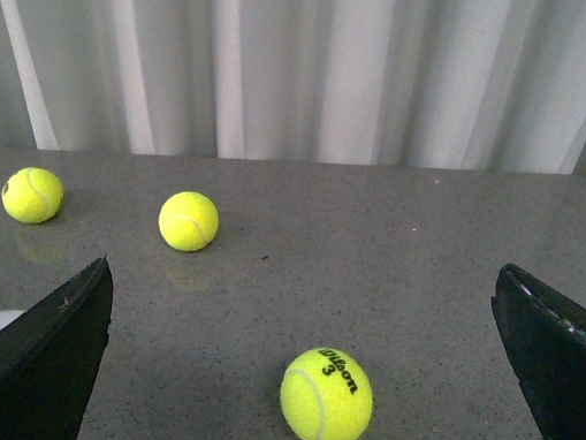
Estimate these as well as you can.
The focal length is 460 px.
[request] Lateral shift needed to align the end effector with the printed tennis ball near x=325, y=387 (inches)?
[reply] Around 1.4 inches to the right.
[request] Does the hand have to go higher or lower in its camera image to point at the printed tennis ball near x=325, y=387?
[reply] Camera frame says down.
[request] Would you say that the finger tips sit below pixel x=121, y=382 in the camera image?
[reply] No.
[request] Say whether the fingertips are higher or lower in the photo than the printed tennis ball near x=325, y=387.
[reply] In the photo, the fingertips appear higher than the printed tennis ball near x=325, y=387.
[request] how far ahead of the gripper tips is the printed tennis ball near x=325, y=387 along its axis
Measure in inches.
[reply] 4.6 inches from the fingertips.
